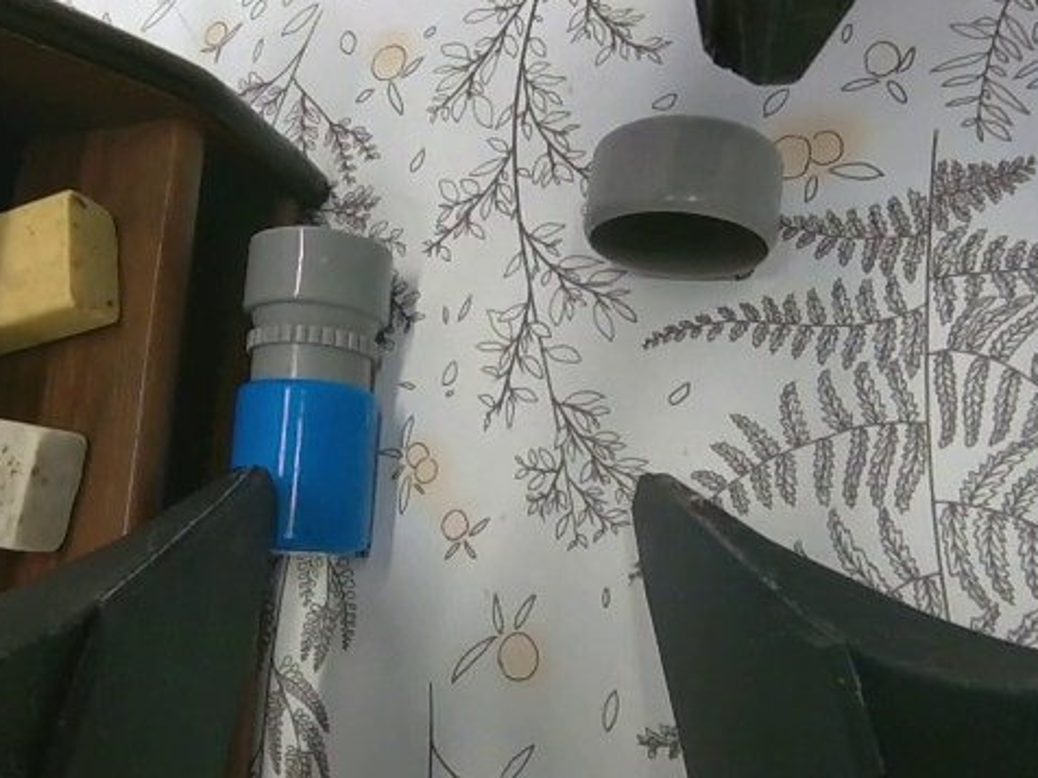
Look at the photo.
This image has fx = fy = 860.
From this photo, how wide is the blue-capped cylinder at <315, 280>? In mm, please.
roughly 24 mm
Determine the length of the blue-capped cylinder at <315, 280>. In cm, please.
Approximately 6.0 cm.
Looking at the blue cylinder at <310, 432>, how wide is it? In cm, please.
Just about 2.7 cm.
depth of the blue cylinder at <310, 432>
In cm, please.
Somewhere near 15.8 cm.
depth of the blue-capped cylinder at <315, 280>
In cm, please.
The depth is 16.1 cm.
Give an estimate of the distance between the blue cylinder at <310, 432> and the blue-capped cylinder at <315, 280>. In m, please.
It comes to 0.029 m.
